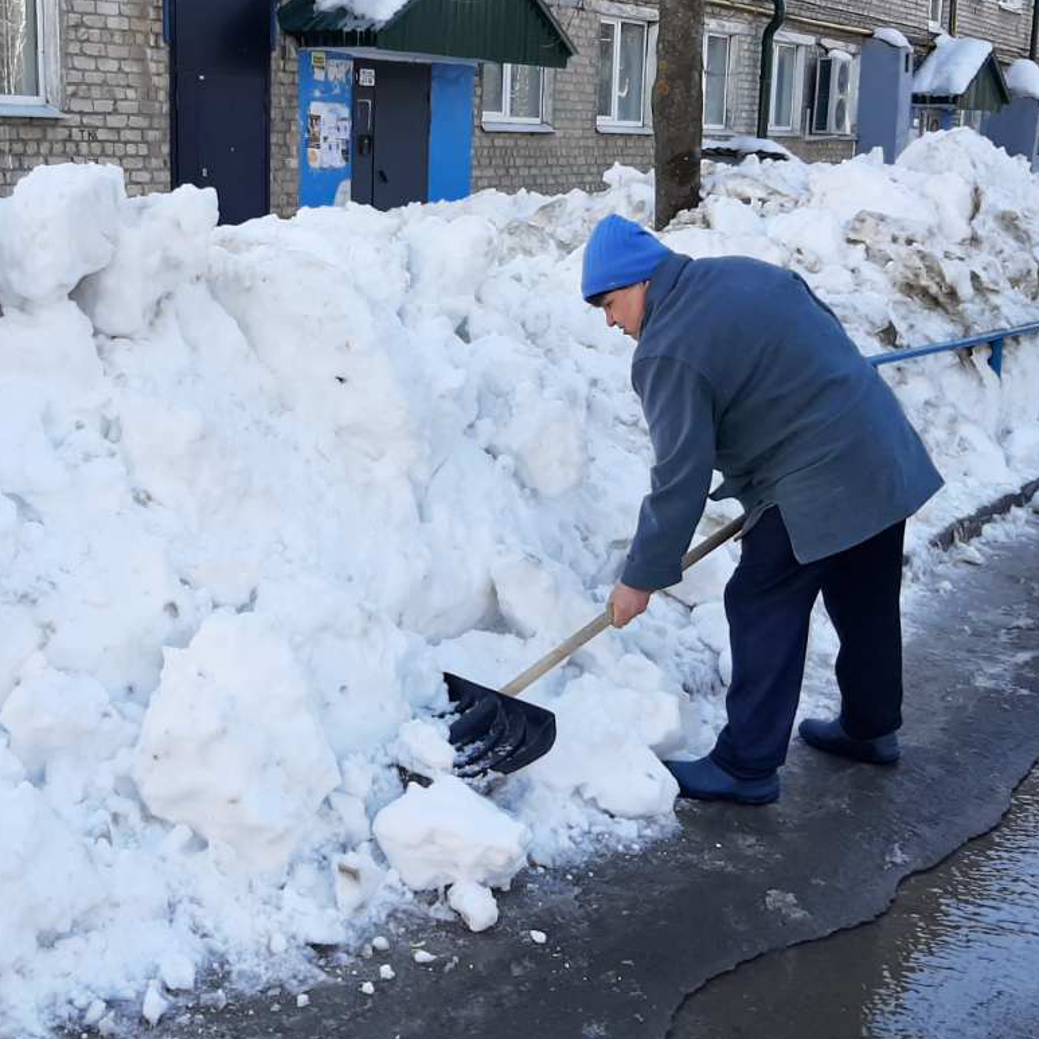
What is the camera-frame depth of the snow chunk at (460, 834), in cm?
336.7
